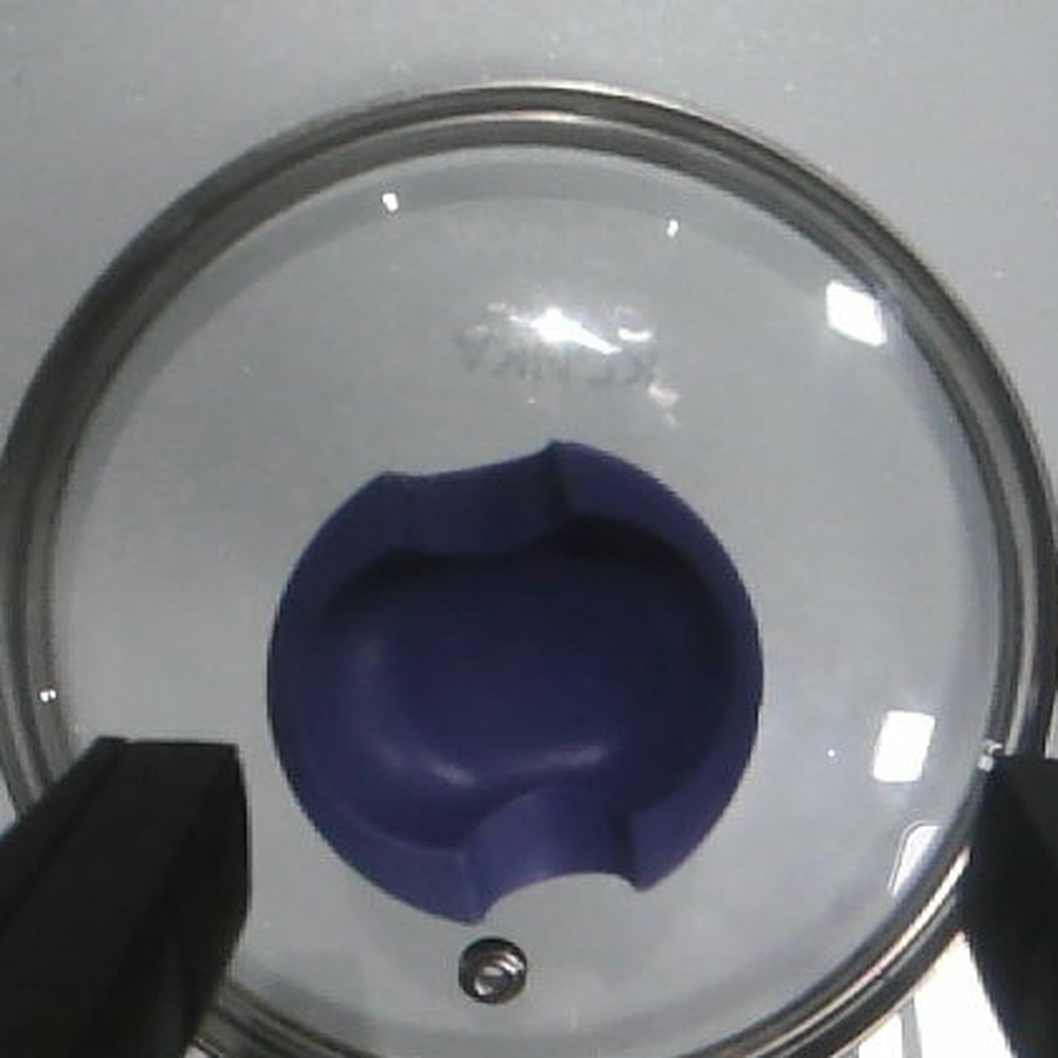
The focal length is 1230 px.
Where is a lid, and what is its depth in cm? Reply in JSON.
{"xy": [520, 464], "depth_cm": 15.5}
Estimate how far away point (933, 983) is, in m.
0.21
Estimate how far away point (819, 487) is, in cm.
20.8
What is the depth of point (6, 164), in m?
0.20
